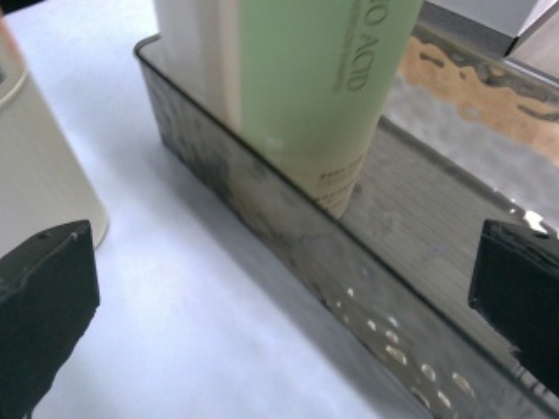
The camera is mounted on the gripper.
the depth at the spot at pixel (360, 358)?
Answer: 200 mm
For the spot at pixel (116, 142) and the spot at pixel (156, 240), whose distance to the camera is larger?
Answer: The spot at pixel (116, 142)
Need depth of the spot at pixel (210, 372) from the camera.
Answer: 191 mm
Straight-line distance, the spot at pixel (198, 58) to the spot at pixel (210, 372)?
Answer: 160 mm
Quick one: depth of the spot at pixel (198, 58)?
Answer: 188 mm
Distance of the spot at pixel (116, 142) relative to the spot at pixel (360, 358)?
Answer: 222 mm
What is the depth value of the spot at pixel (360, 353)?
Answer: 202 mm
